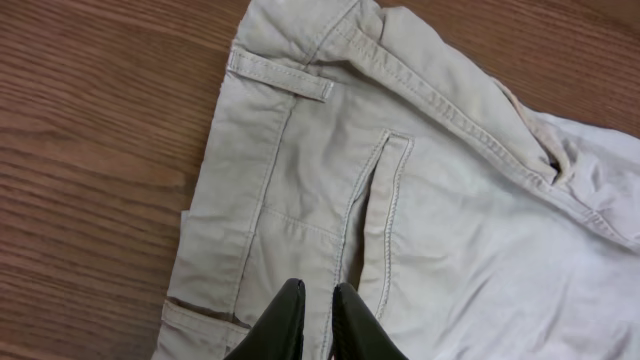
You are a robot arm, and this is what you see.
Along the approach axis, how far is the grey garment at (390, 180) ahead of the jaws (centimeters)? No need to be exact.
9
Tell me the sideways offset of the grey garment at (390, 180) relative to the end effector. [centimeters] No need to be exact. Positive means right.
4
